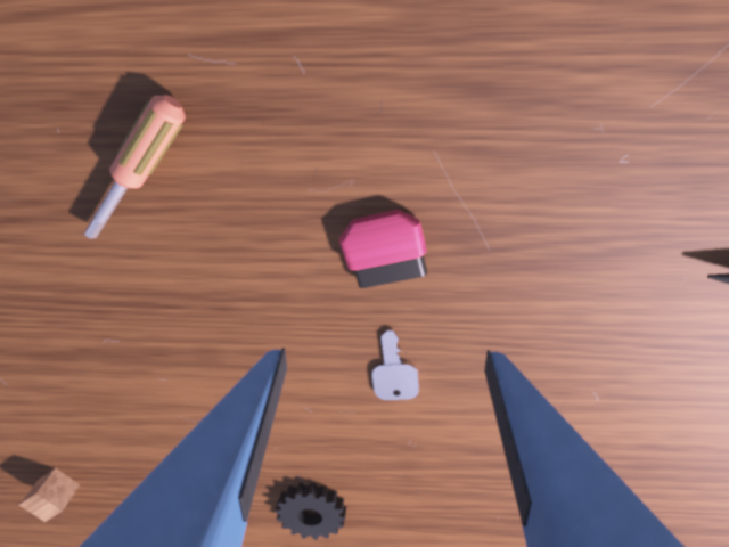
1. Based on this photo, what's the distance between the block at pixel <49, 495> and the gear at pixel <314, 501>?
Approximately 150 mm
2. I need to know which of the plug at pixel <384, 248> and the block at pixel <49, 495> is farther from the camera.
The block
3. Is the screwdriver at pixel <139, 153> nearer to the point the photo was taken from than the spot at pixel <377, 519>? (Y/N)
Y
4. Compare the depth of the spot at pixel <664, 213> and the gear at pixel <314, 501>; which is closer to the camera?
The spot at pixel <664, 213>
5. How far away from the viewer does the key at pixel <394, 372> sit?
Approximately 246 mm
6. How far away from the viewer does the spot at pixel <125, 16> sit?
Approximately 184 mm
